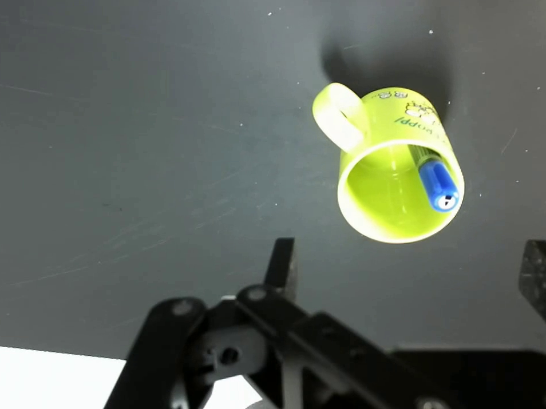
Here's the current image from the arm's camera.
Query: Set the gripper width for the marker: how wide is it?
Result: 0.017 meters
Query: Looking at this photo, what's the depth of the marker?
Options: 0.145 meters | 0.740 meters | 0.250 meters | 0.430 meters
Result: 0.250 meters
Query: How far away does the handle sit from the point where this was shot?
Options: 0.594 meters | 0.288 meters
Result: 0.288 meters
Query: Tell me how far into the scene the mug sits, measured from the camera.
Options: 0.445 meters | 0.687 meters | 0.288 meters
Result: 0.288 meters
